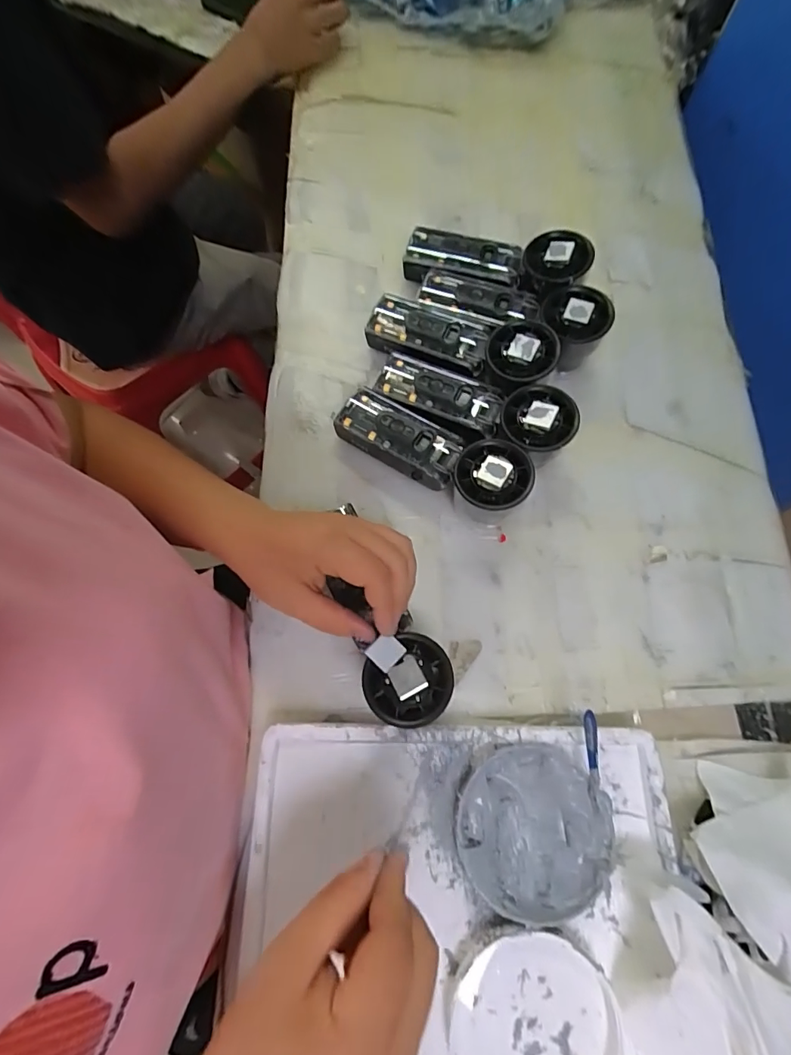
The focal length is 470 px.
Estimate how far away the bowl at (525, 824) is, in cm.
30.6
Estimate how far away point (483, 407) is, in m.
0.358
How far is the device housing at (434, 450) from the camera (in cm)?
38.0
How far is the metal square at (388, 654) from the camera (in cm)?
30.3
